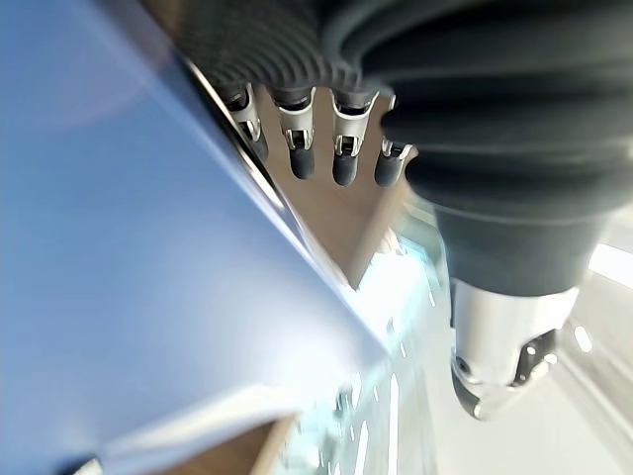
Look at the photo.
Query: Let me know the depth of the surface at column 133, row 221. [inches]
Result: 3.1 inches.
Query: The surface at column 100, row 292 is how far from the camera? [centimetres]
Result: 8.9 centimetres.
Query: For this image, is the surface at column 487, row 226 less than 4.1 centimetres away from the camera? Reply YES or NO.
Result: NO.
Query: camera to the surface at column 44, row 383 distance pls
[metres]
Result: 0.100 metres.
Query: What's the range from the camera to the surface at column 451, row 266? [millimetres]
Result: 85 millimetres.
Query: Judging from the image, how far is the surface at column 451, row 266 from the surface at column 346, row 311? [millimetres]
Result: 75 millimetres.
